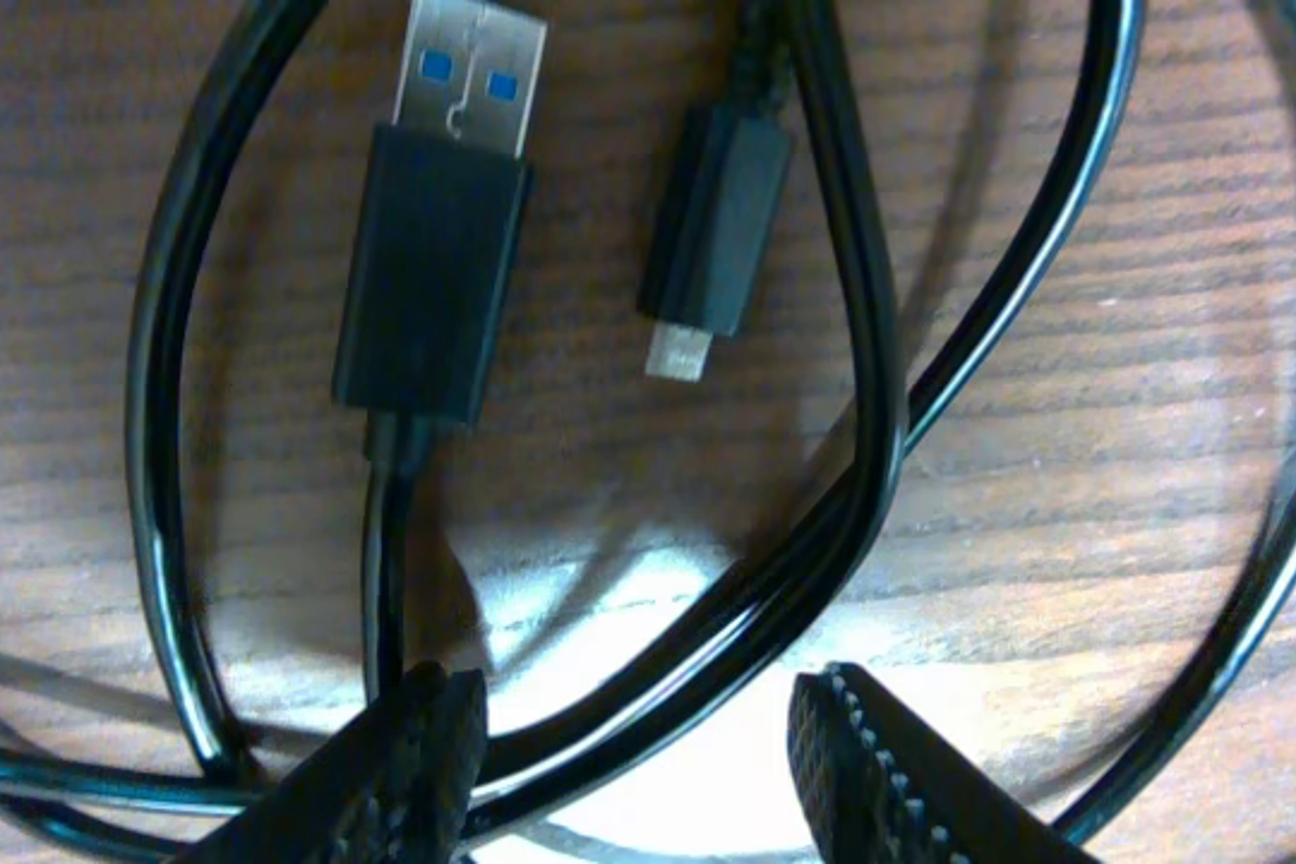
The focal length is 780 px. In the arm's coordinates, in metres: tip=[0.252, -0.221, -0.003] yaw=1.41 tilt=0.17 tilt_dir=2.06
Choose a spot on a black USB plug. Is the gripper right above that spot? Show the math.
Black USB plug: pixel (447, 188)
Where the gripper would land: (626, 665)
Offset right in the picture ≈ -0.018 m
Offset up in the picture ≈ 0.060 m
Picture right, in the arm's axes = (cos(yaw), sin(yaw)) = (cos(1.41), sin(1.41)) = (0.160, 0.987)
Picture up, in the arm's axes = (-sin(yaw), cos(yaw)) = (-0.987, 0.160)
Move = offset right × picture right + offset up × picture up = -0.018 × (0.160, 0.987) + 0.060 × (-0.987, 0.160) = (-0.062, -0.008) m
Target = tip + move = (0.252, -0.221) + (-0.062, -0.008) = (0.190, -0.229) m
Length of the move = √((-0.062)² + (-0.008)²) = 0.063 m
Lined up (within 0.02 m)? 0.063 ≥ 0.02, so no
